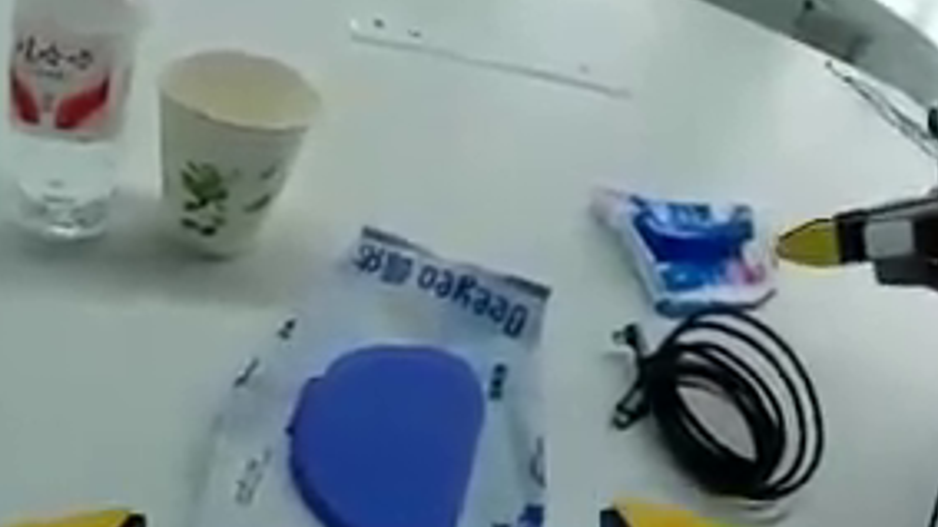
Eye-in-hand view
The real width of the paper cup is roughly 6.3 cm.
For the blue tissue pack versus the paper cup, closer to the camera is the paper cup.
